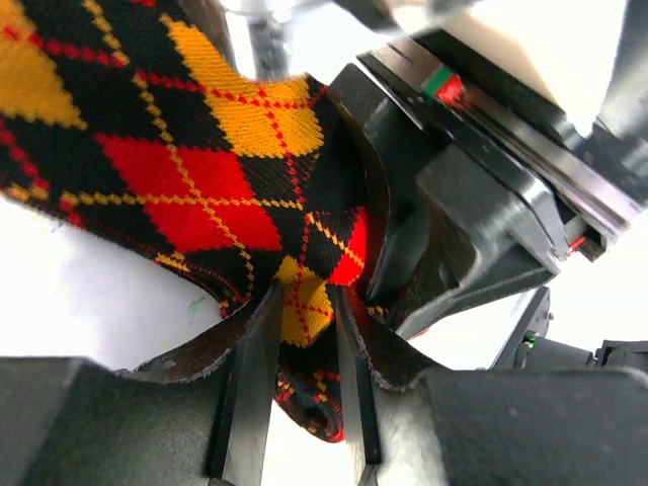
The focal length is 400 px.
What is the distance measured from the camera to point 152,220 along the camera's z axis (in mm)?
114

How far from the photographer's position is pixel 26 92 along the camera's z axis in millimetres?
89

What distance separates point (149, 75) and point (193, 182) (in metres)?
0.03

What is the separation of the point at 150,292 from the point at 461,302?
0.12m

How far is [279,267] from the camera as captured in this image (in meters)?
0.15

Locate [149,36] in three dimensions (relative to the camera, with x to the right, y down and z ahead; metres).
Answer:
(-0.044, -0.053, 0.100)

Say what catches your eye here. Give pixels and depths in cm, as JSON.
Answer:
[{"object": "black argyle sock", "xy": [203, 182], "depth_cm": 11.9}]

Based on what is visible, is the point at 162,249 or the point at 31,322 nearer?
the point at 31,322

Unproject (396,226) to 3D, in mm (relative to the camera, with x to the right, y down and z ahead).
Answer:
(27, -7, 145)

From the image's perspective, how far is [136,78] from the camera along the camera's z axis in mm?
101

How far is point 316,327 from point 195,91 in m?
0.10

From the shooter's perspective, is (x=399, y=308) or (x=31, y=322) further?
(x=399, y=308)

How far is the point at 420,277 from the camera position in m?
0.14

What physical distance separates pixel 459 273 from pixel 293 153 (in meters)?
0.07

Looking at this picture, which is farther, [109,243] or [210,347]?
[109,243]

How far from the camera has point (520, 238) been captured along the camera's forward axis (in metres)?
0.09

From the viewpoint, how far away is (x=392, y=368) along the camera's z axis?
0.07 meters

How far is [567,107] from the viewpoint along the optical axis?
2.81 inches
